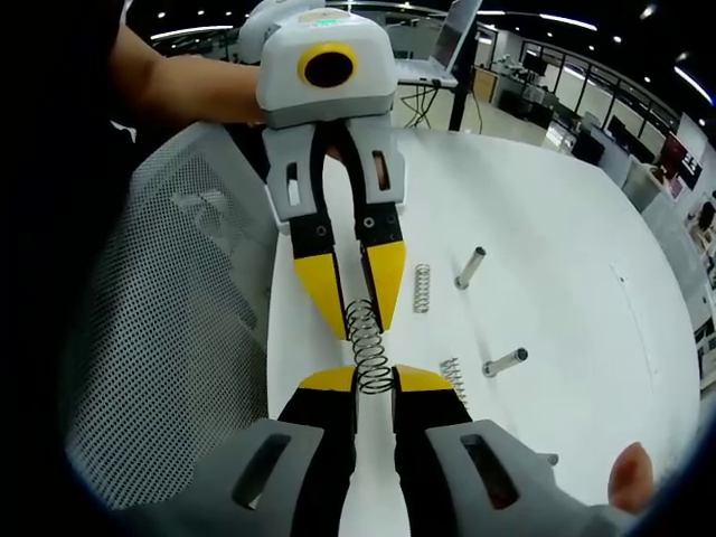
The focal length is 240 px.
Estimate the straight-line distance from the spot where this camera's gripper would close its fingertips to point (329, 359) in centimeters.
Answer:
8.6

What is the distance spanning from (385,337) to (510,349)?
0.435 ft

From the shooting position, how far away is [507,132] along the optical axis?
9.090 ft

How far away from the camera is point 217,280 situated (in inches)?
8.18

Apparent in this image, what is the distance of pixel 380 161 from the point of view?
0.127 m

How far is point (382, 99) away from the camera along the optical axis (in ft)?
0.342

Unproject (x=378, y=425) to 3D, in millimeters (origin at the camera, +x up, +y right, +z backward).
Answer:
(-132, 9, -165)

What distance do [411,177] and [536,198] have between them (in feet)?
0.843

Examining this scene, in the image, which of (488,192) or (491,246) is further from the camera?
(488,192)

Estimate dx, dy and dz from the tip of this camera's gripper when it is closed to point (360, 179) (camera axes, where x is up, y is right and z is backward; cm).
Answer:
(11.1, -0.8, -0.3)

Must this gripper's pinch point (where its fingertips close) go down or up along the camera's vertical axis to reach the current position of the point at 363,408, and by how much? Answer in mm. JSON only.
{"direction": "down", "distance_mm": 58}

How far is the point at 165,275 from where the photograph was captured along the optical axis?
5.62 inches

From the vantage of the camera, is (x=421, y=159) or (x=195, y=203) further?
(x=421, y=159)

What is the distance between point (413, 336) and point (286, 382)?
0.407 ft

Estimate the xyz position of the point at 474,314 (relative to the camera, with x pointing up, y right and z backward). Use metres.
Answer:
(-0.051, 0.112, -0.227)

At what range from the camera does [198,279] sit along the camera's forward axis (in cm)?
18.1

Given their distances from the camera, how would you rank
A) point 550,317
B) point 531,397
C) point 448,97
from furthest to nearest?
1. point 448,97
2. point 550,317
3. point 531,397

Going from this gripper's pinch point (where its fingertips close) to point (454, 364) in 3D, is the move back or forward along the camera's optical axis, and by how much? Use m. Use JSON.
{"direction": "forward", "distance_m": 0.070}

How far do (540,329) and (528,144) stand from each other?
63.0 centimetres

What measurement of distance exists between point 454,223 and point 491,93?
550.4 centimetres

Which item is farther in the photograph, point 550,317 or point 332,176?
point 332,176

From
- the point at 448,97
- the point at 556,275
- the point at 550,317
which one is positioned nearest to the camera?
the point at 550,317

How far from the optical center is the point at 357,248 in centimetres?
27.6

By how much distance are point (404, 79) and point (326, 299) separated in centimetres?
44.6

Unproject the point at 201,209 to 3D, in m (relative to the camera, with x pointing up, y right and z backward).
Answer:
(0.059, -0.171, -0.198)

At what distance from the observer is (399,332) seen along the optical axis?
0.708ft

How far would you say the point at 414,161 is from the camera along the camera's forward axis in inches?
15.85
